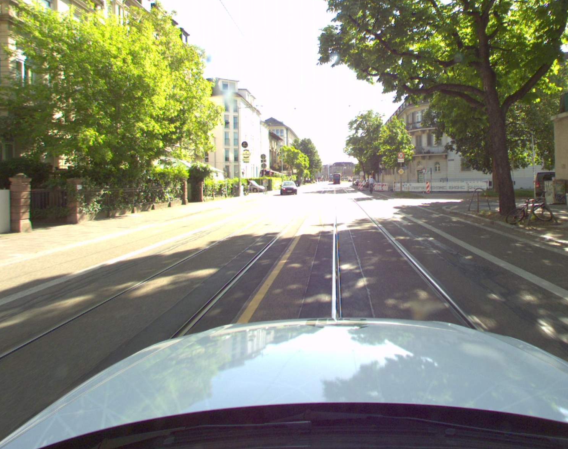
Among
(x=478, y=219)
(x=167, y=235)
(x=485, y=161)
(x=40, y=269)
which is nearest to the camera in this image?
(x=40, y=269)

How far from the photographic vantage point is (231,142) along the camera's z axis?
61090 mm

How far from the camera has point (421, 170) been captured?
4275cm

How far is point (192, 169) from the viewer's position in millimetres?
27306

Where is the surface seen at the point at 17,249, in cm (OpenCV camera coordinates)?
(-637, 51, 1012)

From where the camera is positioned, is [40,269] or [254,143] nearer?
[40,269]

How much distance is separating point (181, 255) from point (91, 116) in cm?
1187

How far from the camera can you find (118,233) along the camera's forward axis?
513 inches

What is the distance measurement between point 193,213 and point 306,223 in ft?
25.9

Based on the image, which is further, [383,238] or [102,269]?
[383,238]

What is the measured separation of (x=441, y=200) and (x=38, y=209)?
22422 millimetres

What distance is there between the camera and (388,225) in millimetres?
11939

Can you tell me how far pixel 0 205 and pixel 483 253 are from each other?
13.2m

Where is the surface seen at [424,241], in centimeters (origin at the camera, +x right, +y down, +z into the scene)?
(347, 42, 882)

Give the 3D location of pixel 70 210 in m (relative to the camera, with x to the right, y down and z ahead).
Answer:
(-7.79, -0.63, 14.97)

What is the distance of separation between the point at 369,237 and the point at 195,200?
19962mm

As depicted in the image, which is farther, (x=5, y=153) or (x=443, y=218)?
(x=5, y=153)

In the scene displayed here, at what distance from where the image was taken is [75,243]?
1122cm

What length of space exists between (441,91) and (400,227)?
24.3 feet

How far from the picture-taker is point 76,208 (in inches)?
588

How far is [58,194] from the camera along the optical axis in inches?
688

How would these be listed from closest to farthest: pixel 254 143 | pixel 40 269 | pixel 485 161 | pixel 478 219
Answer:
1. pixel 40 269
2. pixel 478 219
3. pixel 485 161
4. pixel 254 143

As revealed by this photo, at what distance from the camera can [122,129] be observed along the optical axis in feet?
59.1
